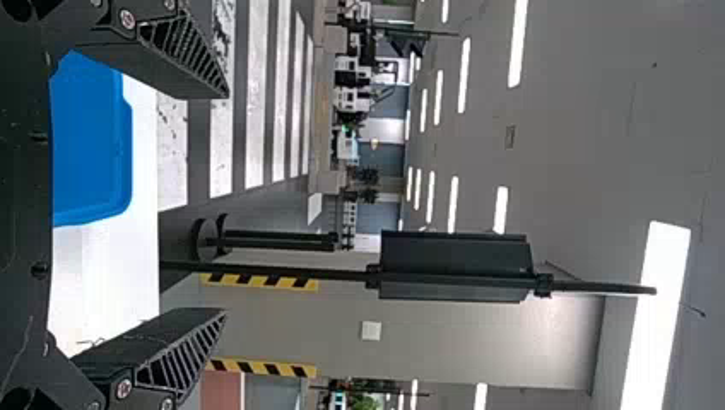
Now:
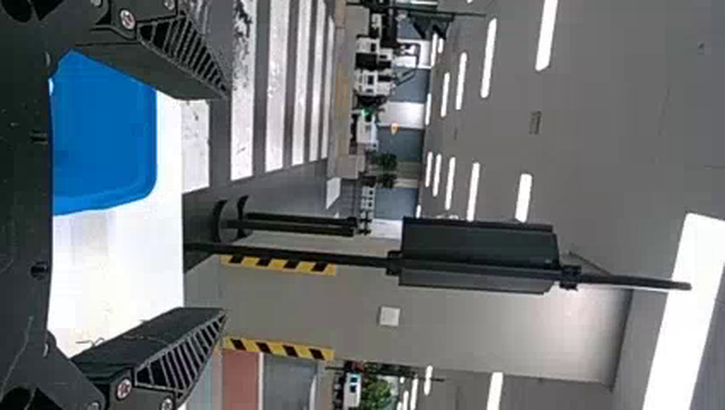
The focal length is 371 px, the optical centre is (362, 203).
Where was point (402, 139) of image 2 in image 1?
[383, 154]
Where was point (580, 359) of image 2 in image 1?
[558, 367]
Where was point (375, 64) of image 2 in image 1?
[354, 81]
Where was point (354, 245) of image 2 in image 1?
[335, 259]
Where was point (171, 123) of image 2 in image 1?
[148, 141]
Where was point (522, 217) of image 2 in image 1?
[500, 229]
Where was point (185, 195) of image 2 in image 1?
[161, 213]
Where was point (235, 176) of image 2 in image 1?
[213, 194]
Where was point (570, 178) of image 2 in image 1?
[543, 190]
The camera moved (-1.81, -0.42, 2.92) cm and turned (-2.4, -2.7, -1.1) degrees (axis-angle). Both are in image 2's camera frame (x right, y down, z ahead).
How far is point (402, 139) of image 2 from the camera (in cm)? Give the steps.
In image 1: (383, 154)
Lens distortion: small
Corrected for the turn = (383, 154) rotated by (2.4, 2.7, 1.1) degrees = (402, 138)
Disparity in y = 138 − 139 = -1 px, too small to triangulate
Depth by eye ≈ 1093.1 cm
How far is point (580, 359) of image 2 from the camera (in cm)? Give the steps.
In image 1: (558, 367)
Lens distortion: small
Corrected for the turn = (558, 367) rotated by (2.4, 2.7, 1.1) degrees = (574, 357)
Disparity in x = 574 − 580 = -6 px, too small to triangulate
Depth by eye ≈ 245.6 cm
